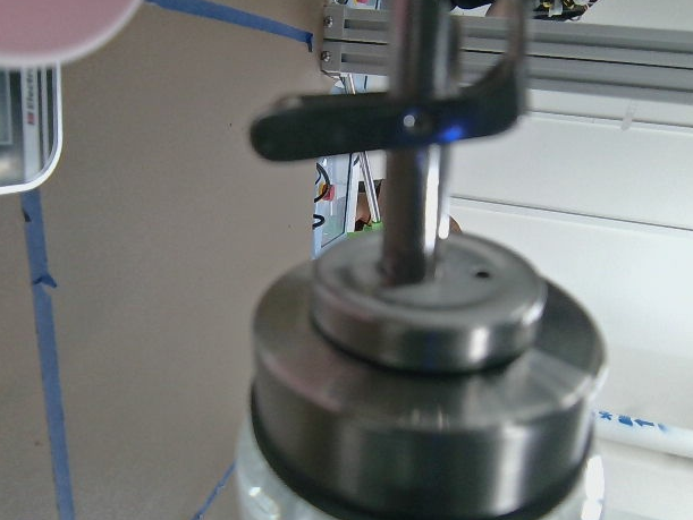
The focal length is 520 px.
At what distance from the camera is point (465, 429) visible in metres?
0.119

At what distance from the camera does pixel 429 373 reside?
130 mm

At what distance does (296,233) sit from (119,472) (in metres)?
0.312

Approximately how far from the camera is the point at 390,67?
0.125 meters

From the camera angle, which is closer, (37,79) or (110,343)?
(37,79)

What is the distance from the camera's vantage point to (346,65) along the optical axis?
1.749 feet

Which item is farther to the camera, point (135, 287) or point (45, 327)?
point (135, 287)

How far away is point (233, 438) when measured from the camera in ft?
1.630

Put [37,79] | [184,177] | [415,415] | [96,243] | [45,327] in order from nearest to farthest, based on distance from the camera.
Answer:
[415,415] < [37,79] < [45,327] < [96,243] < [184,177]

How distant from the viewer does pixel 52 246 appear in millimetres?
238

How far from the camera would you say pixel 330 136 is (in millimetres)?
125

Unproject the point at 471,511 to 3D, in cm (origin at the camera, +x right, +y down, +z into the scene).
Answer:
(2.9, 5.9, 12.4)

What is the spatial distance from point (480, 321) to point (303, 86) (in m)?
0.436

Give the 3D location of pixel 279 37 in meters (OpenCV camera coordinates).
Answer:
(-0.057, -0.189, 0.444)

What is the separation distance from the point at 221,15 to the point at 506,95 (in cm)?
27.8

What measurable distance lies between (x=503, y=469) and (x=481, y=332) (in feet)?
0.106

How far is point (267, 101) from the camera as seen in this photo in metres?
0.440

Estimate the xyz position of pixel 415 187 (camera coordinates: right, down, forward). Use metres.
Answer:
(0.018, -0.019, 0.135)

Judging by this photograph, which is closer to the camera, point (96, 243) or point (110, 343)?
point (96, 243)

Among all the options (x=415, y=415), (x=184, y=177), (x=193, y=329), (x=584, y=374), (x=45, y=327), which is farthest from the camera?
(x=193, y=329)

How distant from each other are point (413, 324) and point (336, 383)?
24 mm

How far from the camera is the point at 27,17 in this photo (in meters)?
0.073

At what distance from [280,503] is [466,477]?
5.3cm
